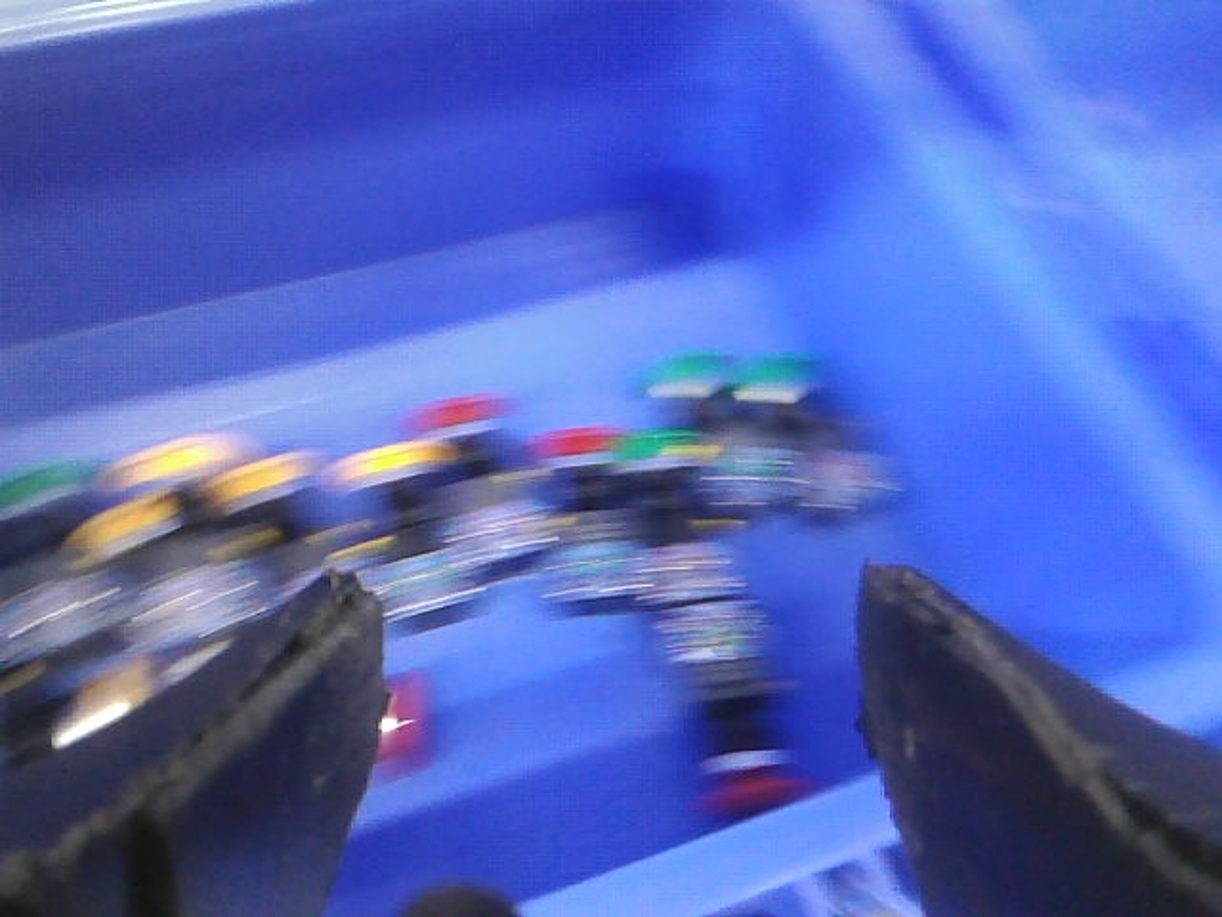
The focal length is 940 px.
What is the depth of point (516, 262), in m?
0.48
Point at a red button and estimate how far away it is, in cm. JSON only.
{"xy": [468, 409], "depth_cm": 40.8}
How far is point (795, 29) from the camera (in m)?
0.39
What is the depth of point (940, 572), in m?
0.41
